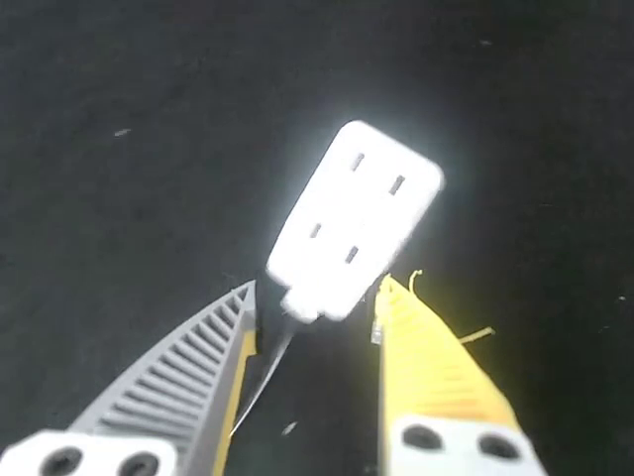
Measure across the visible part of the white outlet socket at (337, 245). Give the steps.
Physical span ≈ 6.3 cm
Edges: (295, 317), (399, 143)
Span in the image = √((399 − 295)² + (317 − 143)²) = 203 px
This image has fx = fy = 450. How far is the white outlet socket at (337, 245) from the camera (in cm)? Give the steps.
Depth = focal length × physical span / span in the image = 450 × 6.3 / 203 = 14.0 cm
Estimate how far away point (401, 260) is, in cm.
14.9
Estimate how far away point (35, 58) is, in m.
0.138
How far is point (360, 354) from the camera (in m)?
0.152
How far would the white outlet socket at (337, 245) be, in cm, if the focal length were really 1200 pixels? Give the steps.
Depth = focal length × physical span / span in the image = 1200 × 6.3 / 203 = 37.2 cm
